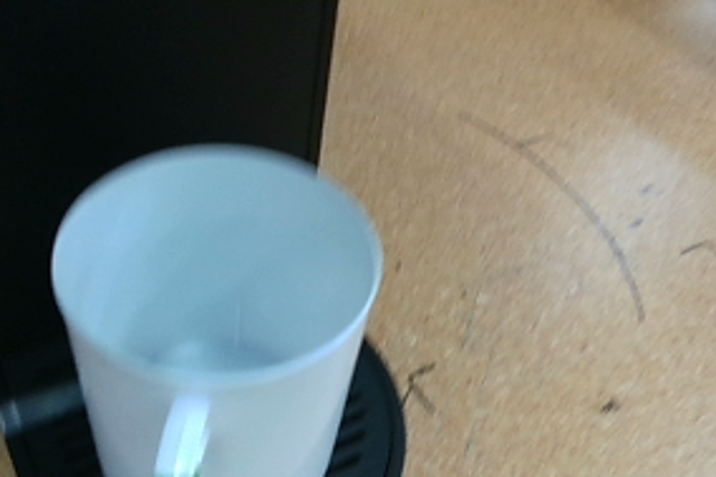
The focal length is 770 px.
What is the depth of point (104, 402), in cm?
16.7
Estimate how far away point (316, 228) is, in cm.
20.1
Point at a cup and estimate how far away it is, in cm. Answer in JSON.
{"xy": [215, 268], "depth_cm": 22.3}
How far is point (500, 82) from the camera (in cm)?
45.8
